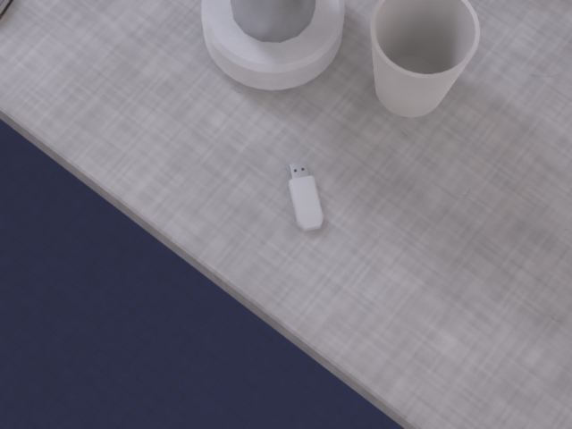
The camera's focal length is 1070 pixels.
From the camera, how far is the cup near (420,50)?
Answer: 76.9 cm
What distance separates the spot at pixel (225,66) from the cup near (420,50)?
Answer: 14.0 cm
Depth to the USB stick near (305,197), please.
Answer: 73.5 cm
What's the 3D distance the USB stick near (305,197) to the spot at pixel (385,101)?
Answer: 9.1 cm
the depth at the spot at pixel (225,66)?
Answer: 75.9 cm
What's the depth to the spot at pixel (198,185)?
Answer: 74.6 cm
